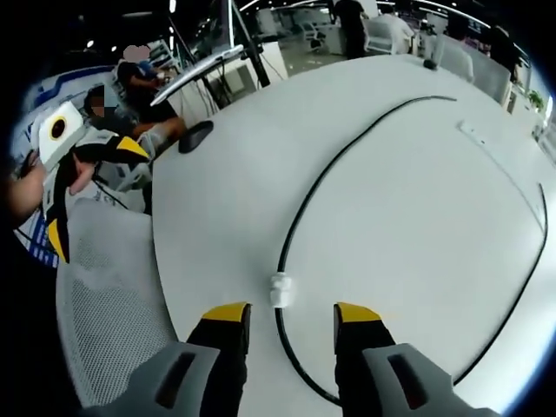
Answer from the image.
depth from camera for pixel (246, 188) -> It's roughly 9.5 in from the lens.
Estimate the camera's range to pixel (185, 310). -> I'd say 6.9 in.
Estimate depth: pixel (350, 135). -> The depth is 9.6 in.
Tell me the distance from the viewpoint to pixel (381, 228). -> 6.7 in from the camera.
